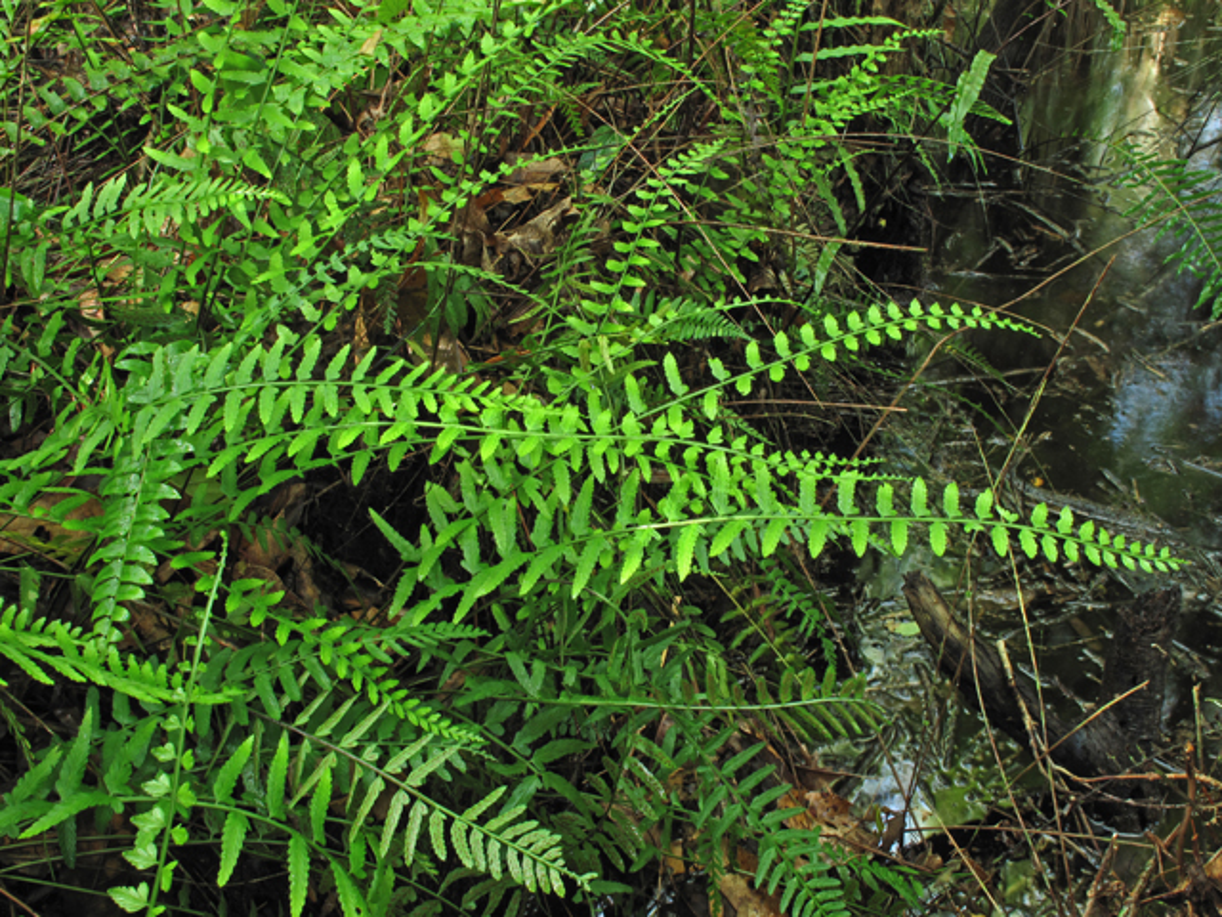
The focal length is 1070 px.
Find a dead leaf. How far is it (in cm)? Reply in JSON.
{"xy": [535, 232], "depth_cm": 89.8}
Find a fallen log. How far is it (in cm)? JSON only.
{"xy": [1022, 696], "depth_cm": 90.3}
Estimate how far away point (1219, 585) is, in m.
1.083
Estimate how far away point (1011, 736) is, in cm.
94.1
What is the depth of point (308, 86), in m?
0.659
